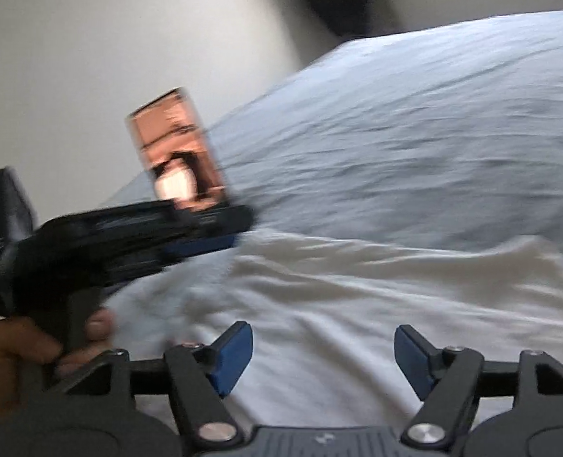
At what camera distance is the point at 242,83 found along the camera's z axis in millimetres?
2013

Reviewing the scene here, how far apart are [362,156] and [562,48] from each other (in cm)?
54.0

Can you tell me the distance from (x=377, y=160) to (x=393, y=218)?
0.134 meters

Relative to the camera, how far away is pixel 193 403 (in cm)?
6.5

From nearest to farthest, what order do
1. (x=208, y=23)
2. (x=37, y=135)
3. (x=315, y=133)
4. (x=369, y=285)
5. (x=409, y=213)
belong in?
(x=369, y=285), (x=409, y=213), (x=315, y=133), (x=37, y=135), (x=208, y=23)

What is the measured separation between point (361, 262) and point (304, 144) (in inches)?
14.74

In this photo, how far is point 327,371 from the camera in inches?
6.91

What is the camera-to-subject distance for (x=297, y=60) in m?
2.219

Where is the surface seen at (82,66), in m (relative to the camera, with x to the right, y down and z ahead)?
(-1.002, -0.796, 1.431)

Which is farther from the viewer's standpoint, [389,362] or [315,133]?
[315,133]

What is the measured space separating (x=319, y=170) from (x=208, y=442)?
42.6cm

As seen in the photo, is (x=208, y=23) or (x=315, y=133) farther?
(x=208, y=23)

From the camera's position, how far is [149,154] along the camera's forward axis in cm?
39.8

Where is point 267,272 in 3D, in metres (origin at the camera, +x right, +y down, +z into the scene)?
(-0.012, 0.036, 0.289)

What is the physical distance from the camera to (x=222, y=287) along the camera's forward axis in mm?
303

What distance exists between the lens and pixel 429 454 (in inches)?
1.82

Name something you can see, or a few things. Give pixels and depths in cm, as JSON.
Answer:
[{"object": "grey bedsheet", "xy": [463, 117], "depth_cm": 40.0}, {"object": "white garment", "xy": [367, 289], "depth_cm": 21.7}]

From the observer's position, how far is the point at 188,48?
1.769 metres
